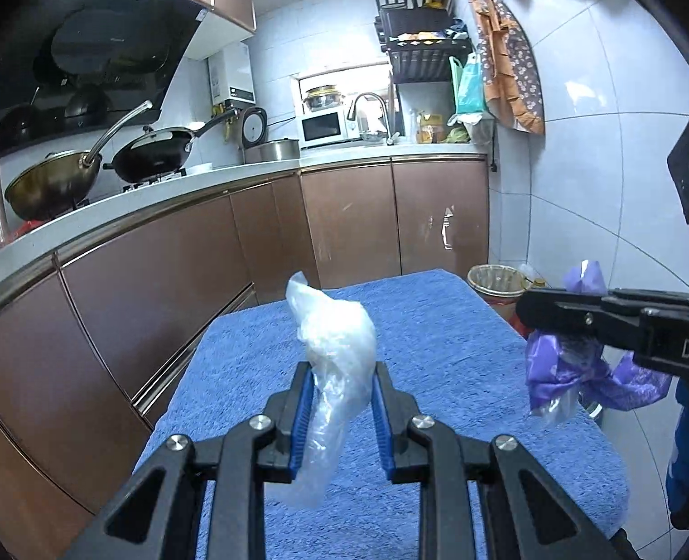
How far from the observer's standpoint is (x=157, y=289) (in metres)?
0.51

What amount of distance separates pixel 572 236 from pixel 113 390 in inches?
48.43

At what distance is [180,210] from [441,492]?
70.9cm

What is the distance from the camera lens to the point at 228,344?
0.50 meters

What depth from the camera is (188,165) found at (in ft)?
4.02

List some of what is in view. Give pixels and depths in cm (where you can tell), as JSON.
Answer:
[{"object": "crumpled clear plastic bag", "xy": [334, 345]}, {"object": "purple plastic wrapper", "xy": [559, 372]}, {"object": "lined wastebasket", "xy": [495, 286]}, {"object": "blue towel", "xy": [436, 349], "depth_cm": 40.7}]

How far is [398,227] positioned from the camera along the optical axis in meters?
1.31

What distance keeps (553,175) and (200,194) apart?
1103 mm

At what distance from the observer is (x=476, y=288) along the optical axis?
950 mm

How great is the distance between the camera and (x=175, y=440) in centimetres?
6.2

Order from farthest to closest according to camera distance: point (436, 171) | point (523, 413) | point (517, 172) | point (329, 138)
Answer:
point (329, 138), point (436, 171), point (517, 172), point (523, 413)

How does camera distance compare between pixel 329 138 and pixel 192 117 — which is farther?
pixel 329 138

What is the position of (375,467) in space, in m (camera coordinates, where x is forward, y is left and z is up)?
(0.243, -0.033, -0.196)

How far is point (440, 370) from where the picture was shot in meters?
0.36

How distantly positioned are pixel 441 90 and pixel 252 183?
54.43 inches

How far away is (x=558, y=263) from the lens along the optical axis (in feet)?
2.47

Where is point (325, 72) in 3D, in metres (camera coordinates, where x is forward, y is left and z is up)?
(1.519, 0.128, 1.432)

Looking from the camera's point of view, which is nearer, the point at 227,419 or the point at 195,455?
the point at 195,455
